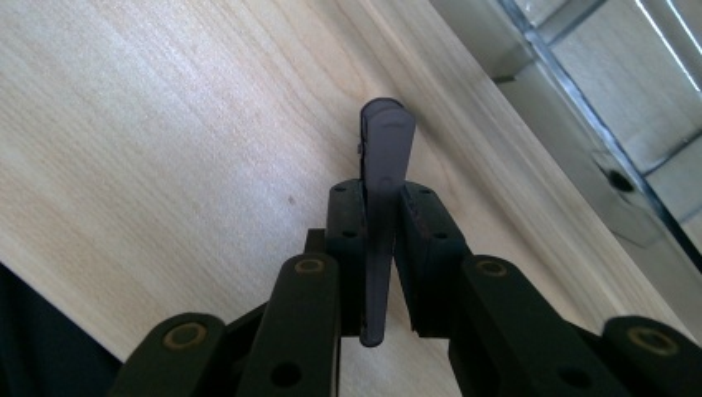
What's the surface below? Pale wood-grain surface
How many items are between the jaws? One
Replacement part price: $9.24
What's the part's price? $9.24
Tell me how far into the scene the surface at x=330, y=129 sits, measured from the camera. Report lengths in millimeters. 116
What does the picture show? A black robot gripper holds a slim, dark grey object over a pale wood-grain surface, with a clear container at the upper right.
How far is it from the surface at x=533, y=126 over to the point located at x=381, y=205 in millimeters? 59
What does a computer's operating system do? It manages the computer's hardware and lets other programs run.
